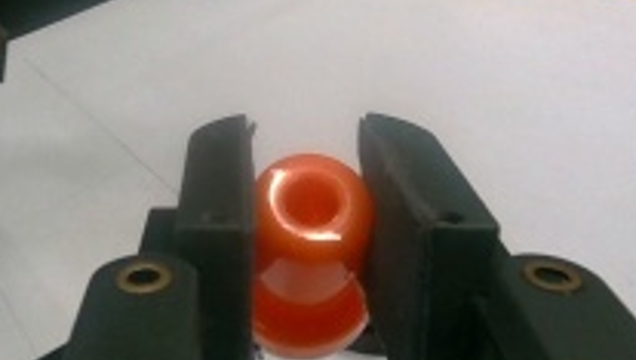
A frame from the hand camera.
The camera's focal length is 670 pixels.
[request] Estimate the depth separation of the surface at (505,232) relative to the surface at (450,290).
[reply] 197 millimeters
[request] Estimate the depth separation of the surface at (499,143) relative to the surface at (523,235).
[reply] 51 millimeters
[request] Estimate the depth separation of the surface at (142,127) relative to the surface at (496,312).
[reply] 306 millimeters
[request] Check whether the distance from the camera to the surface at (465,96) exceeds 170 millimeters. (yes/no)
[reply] yes
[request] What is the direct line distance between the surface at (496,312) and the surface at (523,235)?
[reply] 208 millimeters
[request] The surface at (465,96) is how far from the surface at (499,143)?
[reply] 46 millimeters
